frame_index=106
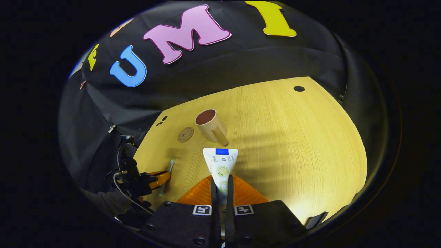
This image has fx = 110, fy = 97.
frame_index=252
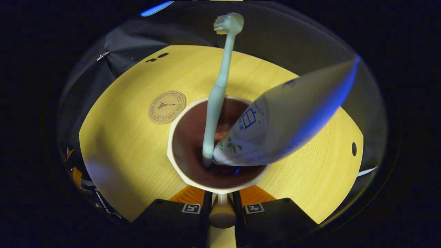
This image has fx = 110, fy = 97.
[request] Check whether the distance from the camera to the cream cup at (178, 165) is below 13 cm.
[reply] yes
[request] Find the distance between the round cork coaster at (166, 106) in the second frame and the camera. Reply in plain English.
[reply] Its depth is about 22.3 cm.
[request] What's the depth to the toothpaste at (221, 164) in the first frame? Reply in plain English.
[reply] That's 13.2 cm.
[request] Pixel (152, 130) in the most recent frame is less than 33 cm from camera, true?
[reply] yes
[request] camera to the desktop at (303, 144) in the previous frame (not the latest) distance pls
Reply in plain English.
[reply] 23.7 cm from the camera.
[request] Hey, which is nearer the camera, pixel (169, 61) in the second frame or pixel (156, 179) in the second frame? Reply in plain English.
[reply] Pixel (156, 179) in the second frame, it seems.
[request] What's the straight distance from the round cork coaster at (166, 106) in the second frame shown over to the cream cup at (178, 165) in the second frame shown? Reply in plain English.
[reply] Looks like 19.7 cm.
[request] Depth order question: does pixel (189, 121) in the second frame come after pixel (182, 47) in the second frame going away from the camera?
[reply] no
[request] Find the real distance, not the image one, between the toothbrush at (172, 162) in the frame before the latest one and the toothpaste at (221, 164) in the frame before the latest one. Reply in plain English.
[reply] About 34.5 cm, straight-line.
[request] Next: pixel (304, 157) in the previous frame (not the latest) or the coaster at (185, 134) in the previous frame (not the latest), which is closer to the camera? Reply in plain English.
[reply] The closer one is pixel (304, 157) in the previous frame (not the latest).
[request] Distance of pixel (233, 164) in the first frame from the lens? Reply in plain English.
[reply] I'd estimate 13.5 cm.
